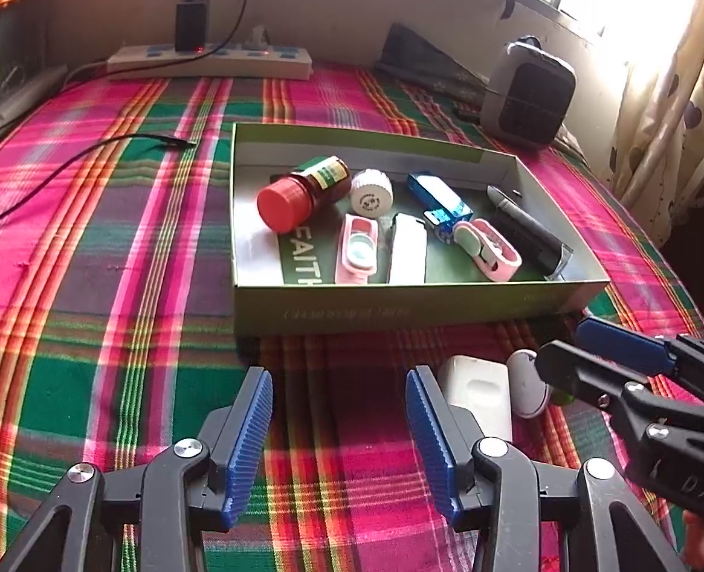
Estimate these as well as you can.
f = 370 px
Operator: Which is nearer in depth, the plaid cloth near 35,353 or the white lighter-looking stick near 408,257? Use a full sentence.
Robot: Comparing the plaid cloth near 35,353 with the white lighter-looking stick near 408,257, the nearer to the camera is the plaid cloth.
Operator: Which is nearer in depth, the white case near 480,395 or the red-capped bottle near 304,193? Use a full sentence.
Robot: Comparing the white case near 480,395 with the red-capped bottle near 304,193, the nearer to the camera is the white case.
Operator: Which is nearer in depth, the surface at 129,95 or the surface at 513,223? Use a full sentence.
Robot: Comparing the surface at 129,95 with the surface at 513,223, the nearer to the camera is the surface at 513,223.
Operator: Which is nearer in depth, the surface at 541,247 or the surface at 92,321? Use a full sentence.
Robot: Comparing the surface at 541,247 with the surface at 92,321, the nearer to the camera is the surface at 92,321.
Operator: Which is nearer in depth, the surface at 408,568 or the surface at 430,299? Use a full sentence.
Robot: Comparing the surface at 408,568 with the surface at 430,299, the nearer to the camera is the surface at 408,568.
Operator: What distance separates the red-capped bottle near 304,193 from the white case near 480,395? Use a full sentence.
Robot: A string stretched from the red-capped bottle near 304,193 to the white case near 480,395 would measure 5.3 inches.
